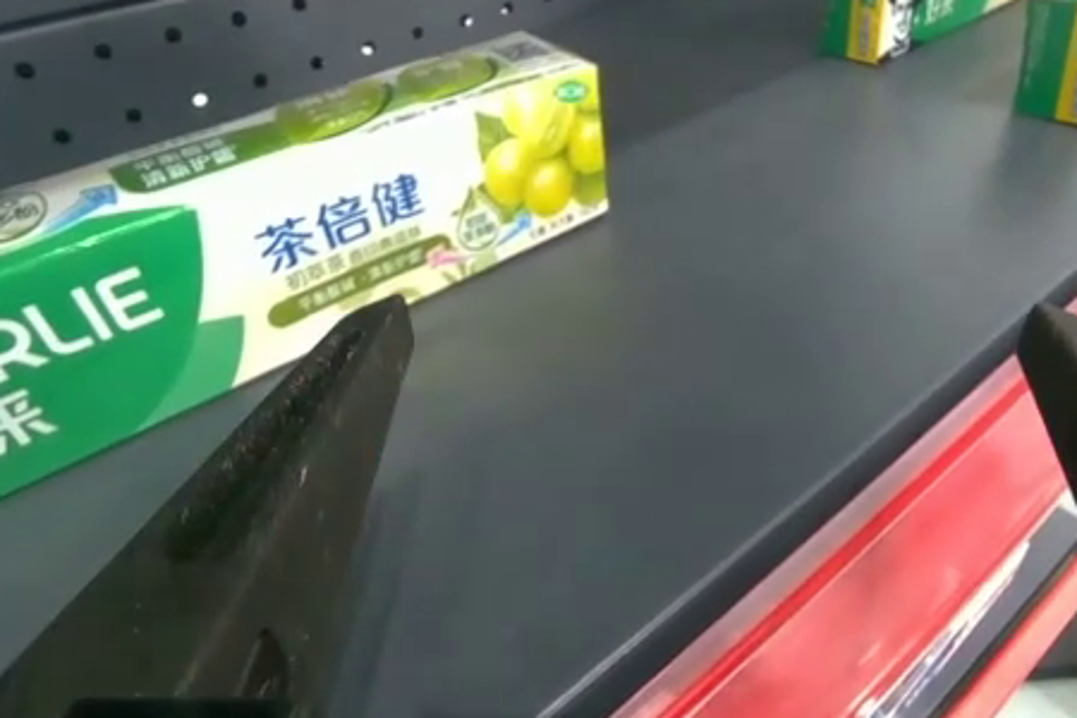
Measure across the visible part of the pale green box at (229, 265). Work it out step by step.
Physical size: about 6.2 cm
Endpoints: (182, 137), (268, 371)
Apparent size = sqrt((268 - 182)^2 + (371 - 137)^2) = 249 px
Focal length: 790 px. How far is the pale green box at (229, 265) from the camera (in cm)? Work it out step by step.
Distance from the camera = focal length * physical size / apparent size = 790 * 6.2 / 249 = 19.7 cm
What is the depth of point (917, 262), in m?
0.242
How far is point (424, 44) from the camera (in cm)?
36.6
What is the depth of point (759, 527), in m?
0.172
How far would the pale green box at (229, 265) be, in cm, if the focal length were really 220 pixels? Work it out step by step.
Distance from the camera = focal length * physical size / apparent size = 220 * 6.2 / 249 = 5.5 cm
